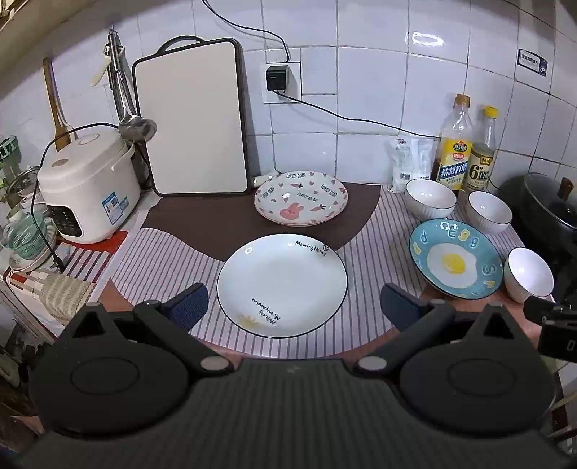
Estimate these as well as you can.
> In the real world, how wide is the white plate at x=282, y=284?
[A] 76 centimetres [B] 10 centimetres [C] 39 centimetres [D] 20 centimetres
[D] 20 centimetres
> Distance from camera: which is greater, the pink rabbit plate at x=301, y=197 or the blue egg plate at x=456, y=258?
[A] the blue egg plate [B] the pink rabbit plate
[B] the pink rabbit plate
> What's the straight distance from the white plate at x=282, y=284 over to the striped mat at x=169, y=267?
[A] 42 centimetres [B] 23 centimetres
[B] 23 centimetres
> depth from camera for the white plate at x=282, y=284
[A] 93 centimetres [B] 20 centimetres [C] 43 centimetres [D] 203 centimetres
[C] 43 centimetres
